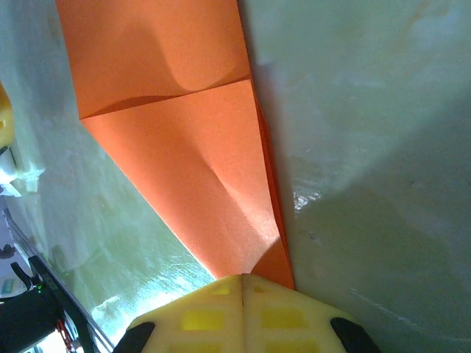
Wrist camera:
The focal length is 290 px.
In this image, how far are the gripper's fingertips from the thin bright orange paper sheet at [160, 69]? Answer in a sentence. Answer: Distance is 7.5 cm.
